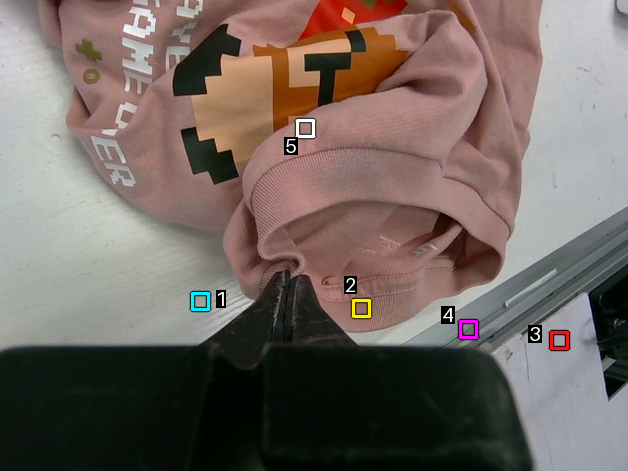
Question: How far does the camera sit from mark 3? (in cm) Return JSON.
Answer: {"estimate_cm": 33.4}

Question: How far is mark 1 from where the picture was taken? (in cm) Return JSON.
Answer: {"estimate_cm": 21.2}

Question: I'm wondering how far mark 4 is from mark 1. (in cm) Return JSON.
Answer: {"estimate_cm": 20.4}

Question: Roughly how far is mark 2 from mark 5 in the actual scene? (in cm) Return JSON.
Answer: {"estimate_cm": 9.8}

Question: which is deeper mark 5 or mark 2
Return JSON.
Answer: {"estimate": "mark 2"}

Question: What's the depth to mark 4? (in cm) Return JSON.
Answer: {"estimate_cm": 29.4}

